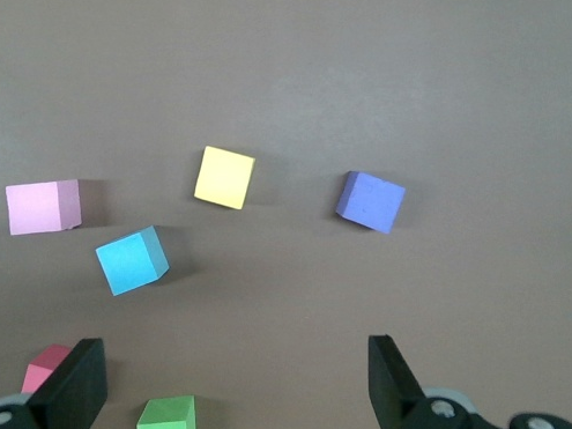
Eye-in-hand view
Q1. Which direction along the image's vertical axis must the gripper shift to point at the yellow cube at pixel x=224, y=176?
[1] down
[2] up
A1. 2

Q2. Sideways distance, fingertips to the blue block at pixel x=371, y=199?
[1] 13.6 cm to the right
[2] 13.6 cm to the left
A2. 1

Q3. distance left right from fingers to the pink cube at pixel x=39, y=206?
[1] 25.1 cm to the right
[2] 25.1 cm to the left
A3. 2

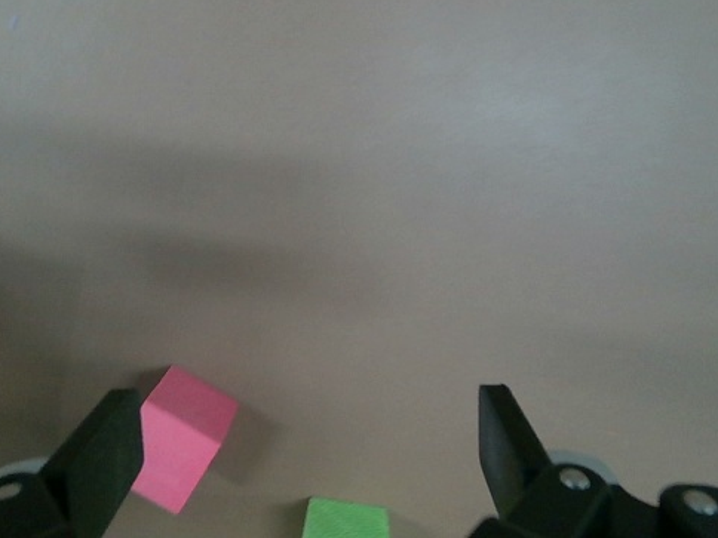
Q4. Which direction along the image's vertical axis must the gripper shift to point at the green cube?
[1] up
[2] down
A4. 2

